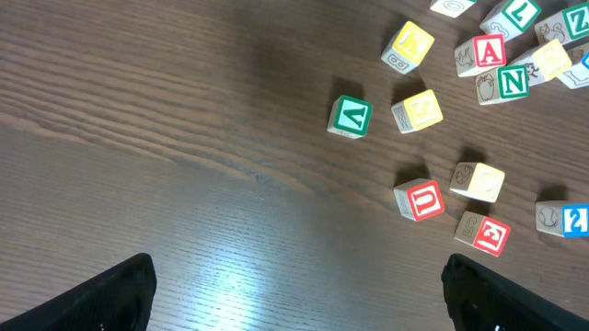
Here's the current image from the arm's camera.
1. Would you mind estimating how wide the yellow block seen at (x=414, y=41) is?
0.030m
